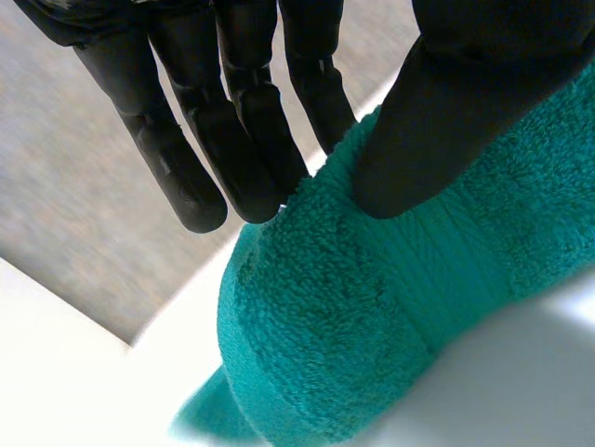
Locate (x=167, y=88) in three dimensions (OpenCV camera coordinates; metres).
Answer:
(-0.198, -0.208, 0.549)

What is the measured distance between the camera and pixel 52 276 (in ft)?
1.89

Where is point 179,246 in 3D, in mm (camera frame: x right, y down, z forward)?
(-198, 33, 610)

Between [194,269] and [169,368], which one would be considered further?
[194,269]

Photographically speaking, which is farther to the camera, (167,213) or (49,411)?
(167,213)

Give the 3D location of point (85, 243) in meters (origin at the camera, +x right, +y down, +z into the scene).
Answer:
(-0.337, 0.027, 0.575)

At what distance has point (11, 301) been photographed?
48.7 cm

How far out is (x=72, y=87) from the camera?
0.52 metres

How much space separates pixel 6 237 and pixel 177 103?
0.33 m

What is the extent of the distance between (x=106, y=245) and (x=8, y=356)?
20.4 centimetres

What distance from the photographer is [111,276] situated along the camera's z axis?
59.6 centimetres

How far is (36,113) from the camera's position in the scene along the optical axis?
518mm

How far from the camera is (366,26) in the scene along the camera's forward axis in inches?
23.39

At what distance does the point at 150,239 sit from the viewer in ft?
1.96

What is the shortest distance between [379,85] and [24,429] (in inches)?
26.06

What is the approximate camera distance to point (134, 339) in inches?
24.45

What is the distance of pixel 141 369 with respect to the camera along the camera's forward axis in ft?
1.54

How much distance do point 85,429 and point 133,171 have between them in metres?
0.35

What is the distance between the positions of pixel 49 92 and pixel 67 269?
26.8 cm

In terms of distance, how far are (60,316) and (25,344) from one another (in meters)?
0.09
